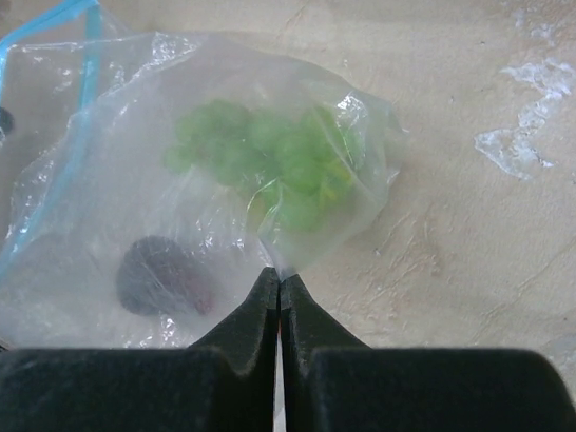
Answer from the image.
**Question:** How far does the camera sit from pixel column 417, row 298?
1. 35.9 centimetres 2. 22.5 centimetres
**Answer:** 2.

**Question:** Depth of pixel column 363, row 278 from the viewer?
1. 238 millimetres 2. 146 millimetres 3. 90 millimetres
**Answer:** 1.

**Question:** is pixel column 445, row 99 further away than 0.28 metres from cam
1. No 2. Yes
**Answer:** 1.

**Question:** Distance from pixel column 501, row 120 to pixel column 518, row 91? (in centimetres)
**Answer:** 1.6 centimetres

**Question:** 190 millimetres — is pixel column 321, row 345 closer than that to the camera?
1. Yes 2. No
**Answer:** 1.

